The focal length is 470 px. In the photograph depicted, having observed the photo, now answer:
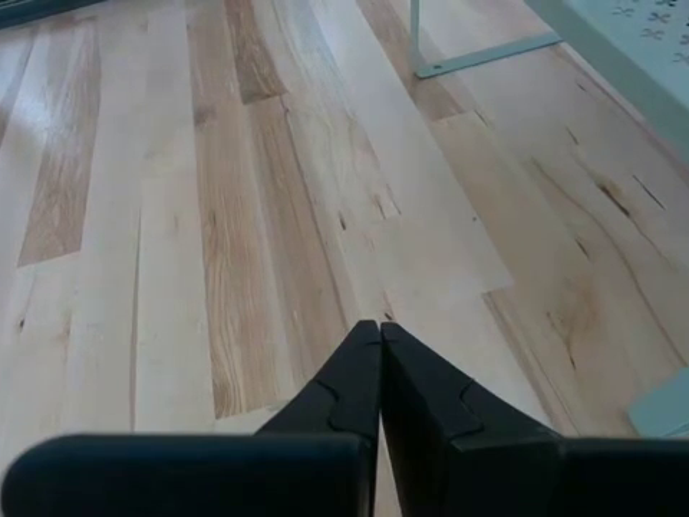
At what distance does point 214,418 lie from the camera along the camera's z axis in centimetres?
23.3

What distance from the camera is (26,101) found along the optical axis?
1.443ft

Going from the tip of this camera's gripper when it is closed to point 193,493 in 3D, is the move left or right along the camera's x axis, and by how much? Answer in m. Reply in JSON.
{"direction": "left", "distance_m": 0.020}

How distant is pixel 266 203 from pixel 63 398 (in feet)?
0.542

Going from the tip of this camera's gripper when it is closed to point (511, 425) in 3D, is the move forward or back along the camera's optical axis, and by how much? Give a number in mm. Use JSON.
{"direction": "back", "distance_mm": 48}

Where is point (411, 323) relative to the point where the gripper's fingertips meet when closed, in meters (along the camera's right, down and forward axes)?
(0.027, 0.016, 0.139)

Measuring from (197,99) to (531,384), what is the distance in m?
0.341

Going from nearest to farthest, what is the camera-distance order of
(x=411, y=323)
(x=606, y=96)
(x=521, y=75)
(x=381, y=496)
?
(x=381, y=496), (x=411, y=323), (x=606, y=96), (x=521, y=75)

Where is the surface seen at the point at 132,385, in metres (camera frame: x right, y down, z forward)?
(-0.115, 0.069, 0.250)

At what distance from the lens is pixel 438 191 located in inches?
11.80

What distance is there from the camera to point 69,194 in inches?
13.78

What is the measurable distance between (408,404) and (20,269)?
330mm

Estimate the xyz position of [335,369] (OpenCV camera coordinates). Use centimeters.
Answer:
(-0.2, 1.9, 7.9)

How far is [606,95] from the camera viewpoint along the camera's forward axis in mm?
329

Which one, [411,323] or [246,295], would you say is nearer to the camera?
[411,323]

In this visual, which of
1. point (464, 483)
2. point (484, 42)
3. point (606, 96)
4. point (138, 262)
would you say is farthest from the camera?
point (484, 42)

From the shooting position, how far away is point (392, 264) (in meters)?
0.272

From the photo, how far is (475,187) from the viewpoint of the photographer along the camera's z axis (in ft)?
0.974

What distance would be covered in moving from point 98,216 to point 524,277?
28.8 centimetres

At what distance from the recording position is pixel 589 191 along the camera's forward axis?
0.926ft

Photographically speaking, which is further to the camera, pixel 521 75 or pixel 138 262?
pixel 521 75

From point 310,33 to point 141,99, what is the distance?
16.6 centimetres

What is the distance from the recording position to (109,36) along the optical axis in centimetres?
49.1

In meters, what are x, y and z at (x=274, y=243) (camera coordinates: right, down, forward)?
(-0.044, -0.009, 0.294)

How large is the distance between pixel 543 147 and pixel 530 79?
2.92 inches

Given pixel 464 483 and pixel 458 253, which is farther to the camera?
pixel 458 253

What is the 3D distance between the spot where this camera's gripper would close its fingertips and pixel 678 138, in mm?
106
